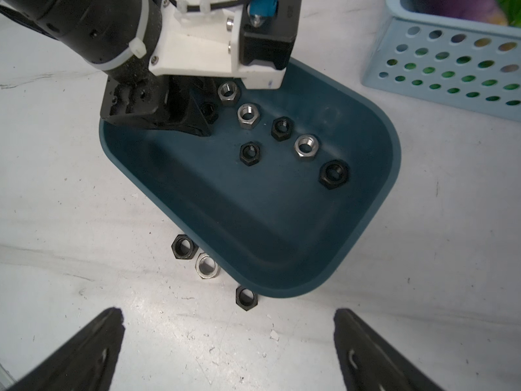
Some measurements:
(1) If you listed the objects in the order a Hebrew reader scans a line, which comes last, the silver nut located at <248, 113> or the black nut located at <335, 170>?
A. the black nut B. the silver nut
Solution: B.
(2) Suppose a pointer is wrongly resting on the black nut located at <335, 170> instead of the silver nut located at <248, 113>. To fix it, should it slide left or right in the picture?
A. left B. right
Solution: A.
